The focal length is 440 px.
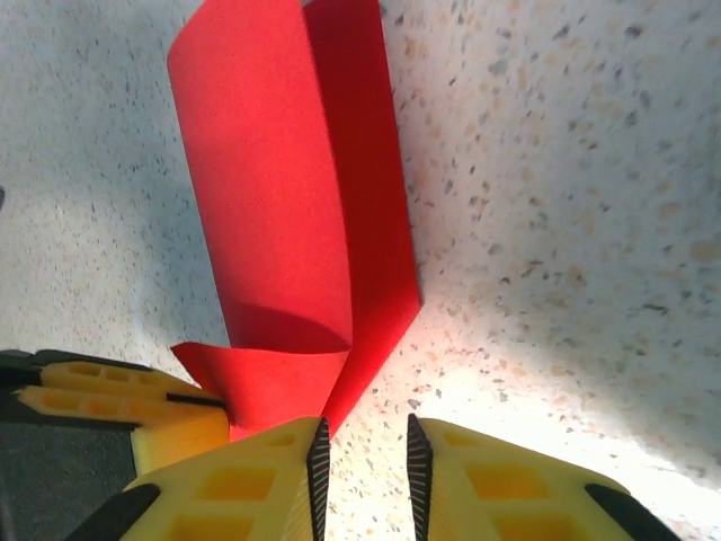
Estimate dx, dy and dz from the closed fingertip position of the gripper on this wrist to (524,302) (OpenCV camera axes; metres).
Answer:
(0.039, -0.028, 0.016)

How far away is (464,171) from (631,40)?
0.043m

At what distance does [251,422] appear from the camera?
0.153 metres

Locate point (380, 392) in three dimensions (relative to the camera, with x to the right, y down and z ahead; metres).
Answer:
(0.006, 0.038, 0.143)

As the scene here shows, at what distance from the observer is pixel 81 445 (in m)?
0.119

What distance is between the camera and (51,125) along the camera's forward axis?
28.6 centimetres

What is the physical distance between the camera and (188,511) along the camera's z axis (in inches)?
2.22

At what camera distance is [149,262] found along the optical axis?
0.751 feet

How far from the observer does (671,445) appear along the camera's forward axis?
0.093 metres

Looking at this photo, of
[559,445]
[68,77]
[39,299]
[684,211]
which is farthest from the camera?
[39,299]

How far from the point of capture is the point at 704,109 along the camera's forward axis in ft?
0.267

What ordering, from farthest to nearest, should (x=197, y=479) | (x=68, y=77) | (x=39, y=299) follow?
(x=39, y=299), (x=68, y=77), (x=197, y=479)

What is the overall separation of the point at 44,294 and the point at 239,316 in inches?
10.89

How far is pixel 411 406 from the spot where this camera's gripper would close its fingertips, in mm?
46

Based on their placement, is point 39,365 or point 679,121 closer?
point 679,121

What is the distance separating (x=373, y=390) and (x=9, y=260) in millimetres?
426

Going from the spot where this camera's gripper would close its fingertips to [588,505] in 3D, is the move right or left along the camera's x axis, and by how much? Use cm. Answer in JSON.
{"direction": "right", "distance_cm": 2.8}

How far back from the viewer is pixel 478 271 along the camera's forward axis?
4.53 inches

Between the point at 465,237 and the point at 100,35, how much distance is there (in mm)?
225

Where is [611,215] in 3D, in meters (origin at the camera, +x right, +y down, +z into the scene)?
(0.053, -0.013, 0.094)

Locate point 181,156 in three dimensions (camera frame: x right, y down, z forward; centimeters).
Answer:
(-8.0, -5.3, 19.4)

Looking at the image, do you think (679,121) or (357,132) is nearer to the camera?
(679,121)

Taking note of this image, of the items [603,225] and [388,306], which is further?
[388,306]

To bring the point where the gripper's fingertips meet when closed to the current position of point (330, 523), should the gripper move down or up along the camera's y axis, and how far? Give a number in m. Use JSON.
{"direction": "down", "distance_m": 0.062}

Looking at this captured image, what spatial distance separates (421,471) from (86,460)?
98mm

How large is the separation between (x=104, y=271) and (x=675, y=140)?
28.8cm

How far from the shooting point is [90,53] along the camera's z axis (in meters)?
0.235
